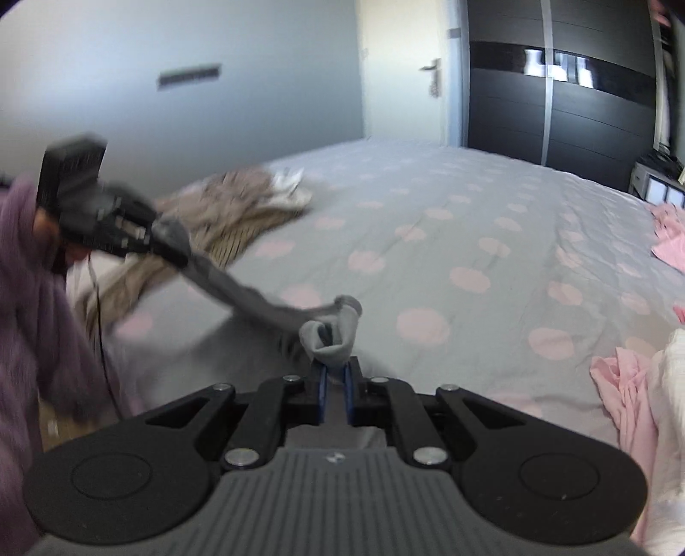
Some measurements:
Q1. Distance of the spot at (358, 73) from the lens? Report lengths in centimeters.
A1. 246 centimeters.

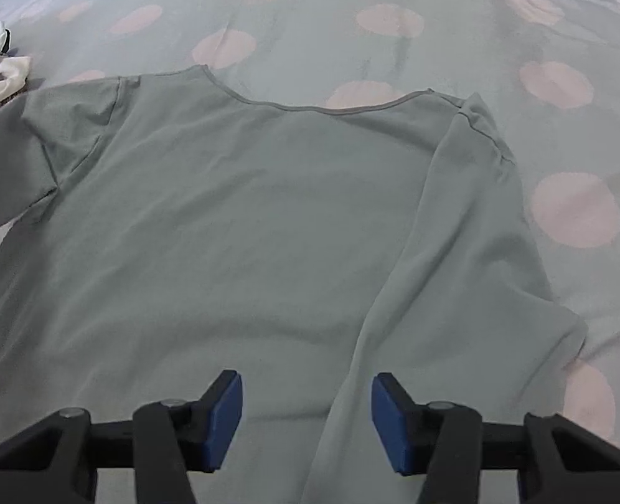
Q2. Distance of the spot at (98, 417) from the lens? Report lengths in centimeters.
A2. 26 centimeters.

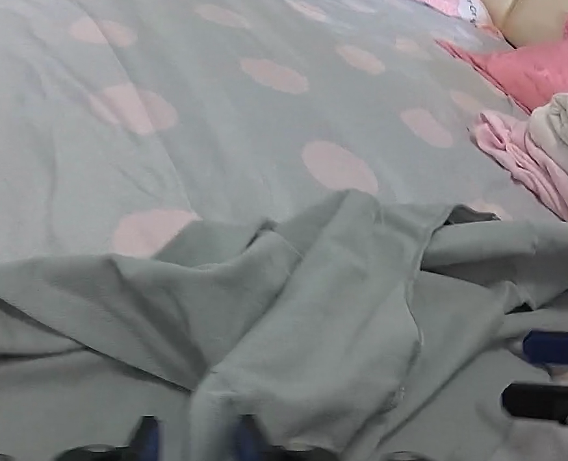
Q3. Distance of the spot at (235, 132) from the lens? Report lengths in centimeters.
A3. 41 centimeters.

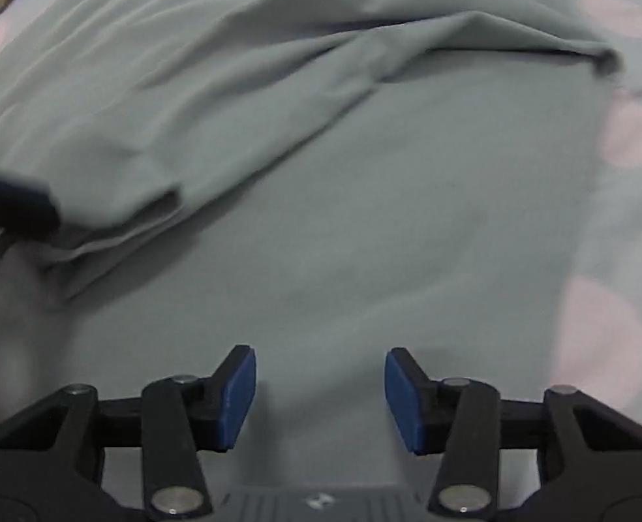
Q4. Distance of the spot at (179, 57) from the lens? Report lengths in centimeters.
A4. 27 centimeters.

